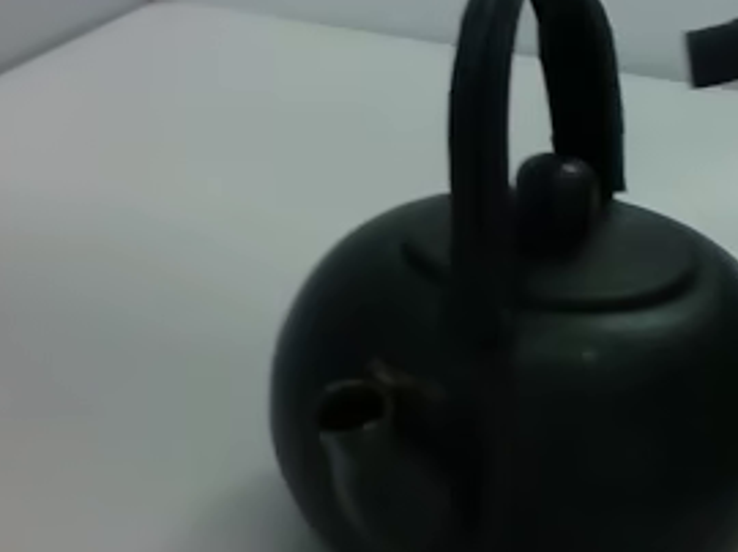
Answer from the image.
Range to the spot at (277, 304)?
around 575 millimetres
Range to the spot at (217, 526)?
around 445 millimetres
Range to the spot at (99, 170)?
around 681 millimetres
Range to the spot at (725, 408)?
around 379 millimetres
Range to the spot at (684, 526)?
around 377 millimetres
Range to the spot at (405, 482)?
around 343 millimetres
